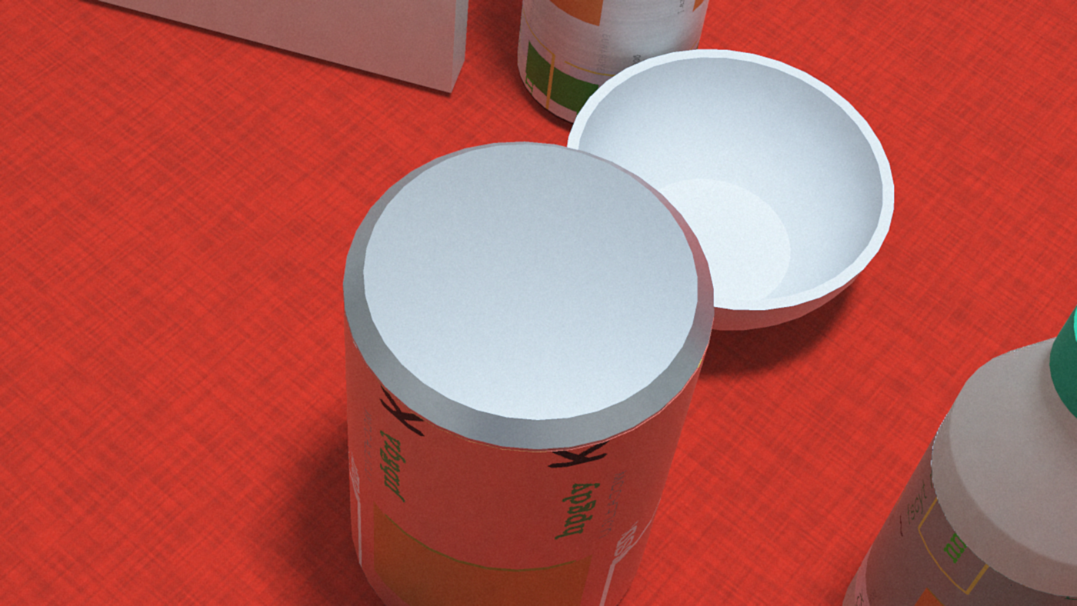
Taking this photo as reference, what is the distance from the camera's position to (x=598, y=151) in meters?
0.454

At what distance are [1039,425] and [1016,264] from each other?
0.573 feet

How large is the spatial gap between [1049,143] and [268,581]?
0.888 ft

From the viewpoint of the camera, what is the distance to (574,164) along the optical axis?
0.337 metres

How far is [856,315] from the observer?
45.6cm

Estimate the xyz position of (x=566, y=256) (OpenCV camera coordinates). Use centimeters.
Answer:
(0.6, -0.9, 32.3)

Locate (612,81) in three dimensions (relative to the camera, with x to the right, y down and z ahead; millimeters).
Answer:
(21, -61, 450)

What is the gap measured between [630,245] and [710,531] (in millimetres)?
116

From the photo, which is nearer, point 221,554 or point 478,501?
point 478,501

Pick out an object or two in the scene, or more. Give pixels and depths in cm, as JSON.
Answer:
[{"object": "bowl", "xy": [750, 174], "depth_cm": 47.3}]

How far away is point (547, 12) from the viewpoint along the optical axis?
1.489 feet

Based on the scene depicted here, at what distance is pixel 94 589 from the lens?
39.3 centimetres

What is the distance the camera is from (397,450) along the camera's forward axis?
32.3cm

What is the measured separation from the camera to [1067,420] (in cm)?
30.0

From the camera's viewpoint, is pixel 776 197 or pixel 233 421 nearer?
pixel 233 421

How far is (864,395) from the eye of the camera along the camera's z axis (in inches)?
17.38

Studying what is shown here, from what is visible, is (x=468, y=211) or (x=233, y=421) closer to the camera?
(x=468, y=211)

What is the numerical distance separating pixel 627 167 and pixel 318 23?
3.96 inches
